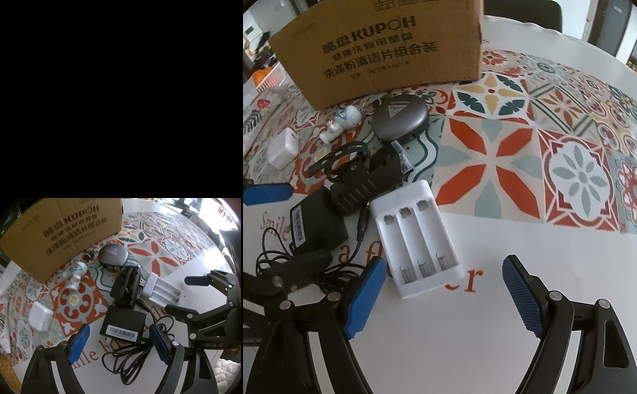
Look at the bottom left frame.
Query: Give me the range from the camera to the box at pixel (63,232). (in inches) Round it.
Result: 4 in
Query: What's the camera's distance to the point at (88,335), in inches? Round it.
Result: 4 in
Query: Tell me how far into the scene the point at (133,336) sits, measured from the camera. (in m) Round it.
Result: 0.10 m
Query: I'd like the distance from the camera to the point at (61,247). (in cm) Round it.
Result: 12 cm
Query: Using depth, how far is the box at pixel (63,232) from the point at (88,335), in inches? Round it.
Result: 7 in
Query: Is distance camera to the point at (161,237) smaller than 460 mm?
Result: Yes
